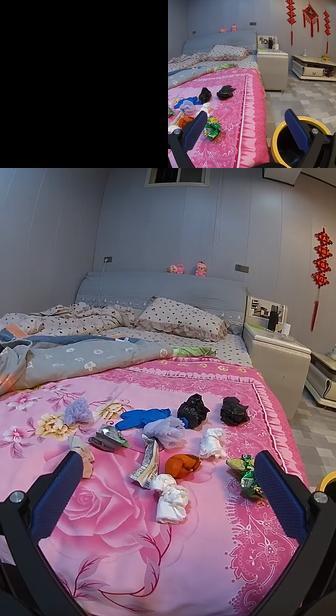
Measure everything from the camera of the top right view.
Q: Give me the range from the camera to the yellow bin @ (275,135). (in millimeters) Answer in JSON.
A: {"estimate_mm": 304}
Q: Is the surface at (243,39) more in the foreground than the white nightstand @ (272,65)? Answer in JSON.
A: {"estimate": false}
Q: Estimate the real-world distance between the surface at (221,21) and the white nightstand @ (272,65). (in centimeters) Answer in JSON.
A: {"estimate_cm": 191.7}
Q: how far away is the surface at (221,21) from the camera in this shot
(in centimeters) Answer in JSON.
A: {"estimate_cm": 207.4}
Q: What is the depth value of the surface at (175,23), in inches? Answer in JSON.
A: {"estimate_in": 60.1}
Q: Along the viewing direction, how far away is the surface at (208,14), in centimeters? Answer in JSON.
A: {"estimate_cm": 196.7}
